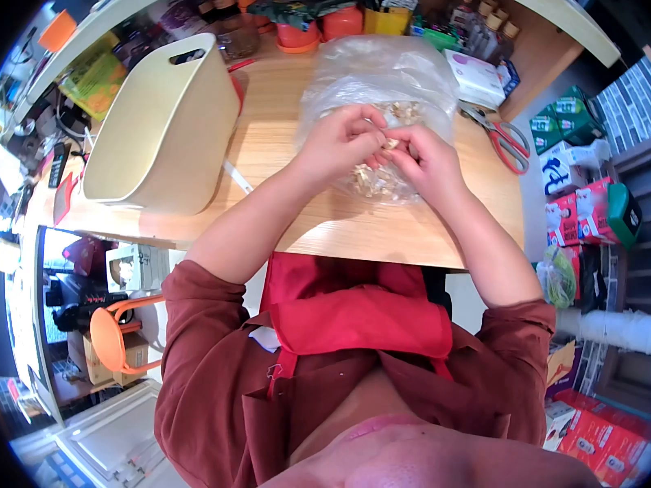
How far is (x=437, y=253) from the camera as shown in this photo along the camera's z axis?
322mm

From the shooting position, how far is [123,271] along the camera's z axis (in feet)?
3.348

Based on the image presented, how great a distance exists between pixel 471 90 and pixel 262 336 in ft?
1.562

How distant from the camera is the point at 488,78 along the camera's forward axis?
0.954ft

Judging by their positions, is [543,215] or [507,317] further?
[543,215]

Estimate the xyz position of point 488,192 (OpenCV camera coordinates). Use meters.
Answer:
(0.257, -0.083, 0.328)

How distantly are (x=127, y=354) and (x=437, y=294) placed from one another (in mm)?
1302

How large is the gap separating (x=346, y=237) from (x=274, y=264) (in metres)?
0.301

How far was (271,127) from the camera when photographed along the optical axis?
357 mm

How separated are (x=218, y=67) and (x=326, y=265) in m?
0.464

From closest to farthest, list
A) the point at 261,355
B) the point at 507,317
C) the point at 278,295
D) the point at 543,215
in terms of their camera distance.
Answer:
the point at 261,355 < the point at 507,317 < the point at 278,295 < the point at 543,215

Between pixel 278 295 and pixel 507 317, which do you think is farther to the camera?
pixel 278 295

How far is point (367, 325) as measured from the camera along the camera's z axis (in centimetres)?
27.0

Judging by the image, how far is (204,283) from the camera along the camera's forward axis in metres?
0.269

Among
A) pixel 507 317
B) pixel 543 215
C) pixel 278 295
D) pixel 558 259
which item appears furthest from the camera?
pixel 543 215

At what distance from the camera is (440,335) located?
0.257 m

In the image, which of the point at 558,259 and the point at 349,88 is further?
the point at 558,259

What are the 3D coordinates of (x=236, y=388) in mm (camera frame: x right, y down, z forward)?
(-80, 125, 182)

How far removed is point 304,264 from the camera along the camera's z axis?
1.905ft

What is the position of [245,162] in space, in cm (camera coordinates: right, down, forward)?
(-12.2, -12.3, 35.1)

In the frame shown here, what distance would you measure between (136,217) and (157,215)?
5.1 centimetres

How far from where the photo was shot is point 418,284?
0.557 meters

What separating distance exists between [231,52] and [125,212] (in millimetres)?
371
